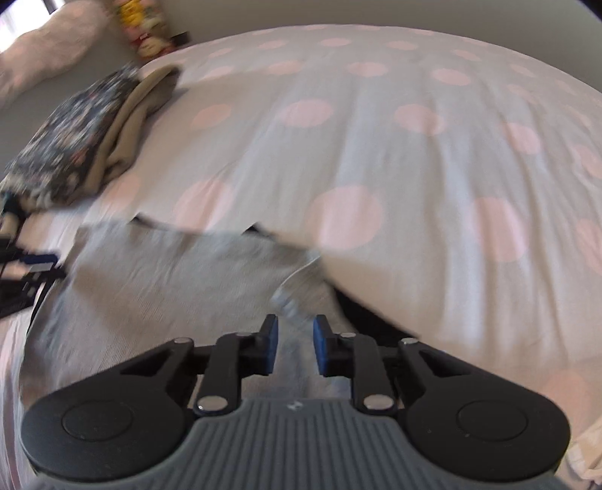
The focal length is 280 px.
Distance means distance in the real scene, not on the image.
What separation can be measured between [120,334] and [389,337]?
0.760 feet

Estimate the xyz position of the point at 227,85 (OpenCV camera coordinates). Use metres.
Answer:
(-0.131, -0.292, 0.446)

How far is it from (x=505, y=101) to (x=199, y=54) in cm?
76.7

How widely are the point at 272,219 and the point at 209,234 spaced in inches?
2.47

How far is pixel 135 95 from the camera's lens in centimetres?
36.7

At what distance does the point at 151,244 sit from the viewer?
268mm

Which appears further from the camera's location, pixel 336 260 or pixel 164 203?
pixel 164 203

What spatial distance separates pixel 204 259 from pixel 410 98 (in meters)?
0.348

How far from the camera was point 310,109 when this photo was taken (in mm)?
355

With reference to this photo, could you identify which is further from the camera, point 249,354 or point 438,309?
point 438,309

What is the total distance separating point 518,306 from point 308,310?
0.175 metres

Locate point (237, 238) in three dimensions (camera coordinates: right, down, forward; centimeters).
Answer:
(-5.6, -0.6, 24.7)

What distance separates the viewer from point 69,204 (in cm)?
35.2

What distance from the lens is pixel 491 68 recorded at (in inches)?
15.82

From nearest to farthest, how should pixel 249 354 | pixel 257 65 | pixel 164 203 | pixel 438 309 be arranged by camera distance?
1. pixel 249 354
2. pixel 438 309
3. pixel 164 203
4. pixel 257 65

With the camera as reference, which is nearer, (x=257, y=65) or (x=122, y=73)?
(x=122, y=73)

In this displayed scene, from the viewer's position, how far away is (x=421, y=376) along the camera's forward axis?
2.54 inches

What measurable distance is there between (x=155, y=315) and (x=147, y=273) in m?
0.051

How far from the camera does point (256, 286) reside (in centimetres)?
22.2

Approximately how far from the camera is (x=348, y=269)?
8.86 inches

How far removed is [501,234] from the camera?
0.213 m

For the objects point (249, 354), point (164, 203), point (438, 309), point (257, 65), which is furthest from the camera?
point (257, 65)

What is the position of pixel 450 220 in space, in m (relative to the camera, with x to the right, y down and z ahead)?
(0.136, -0.023, 0.231)
